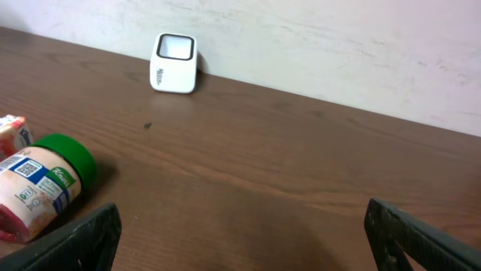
Suppose a pointer is wrongly resting on the small white rounded barcode scanner at <174, 53> instead of the jar at <47, 172>. To fix it, should it slide right or left in the picture?

Left

Looking at a see-through print of this image from behind, is the jar at <47, 172> to the left or right of the small white rounded barcode scanner at <174, 53>?

Right

Starting at the camera, which would the arm touch after the longer straight move, the small white rounded barcode scanner at <174, 53> or the jar at <47, 172>?

The small white rounded barcode scanner

If a radar at the camera scanned the scene, which of the small white rounded barcode scanner at <174, 53> or the jar at <47, 172> would give the longer echo delay?

The small white rounded barcode scanner

Suppose the gripper picks items starting from the bottom of the frame and working up. Which of the small white rounded barcode scanner at <174, 53> or the jar at <47, 172> does it pick first?

The jar

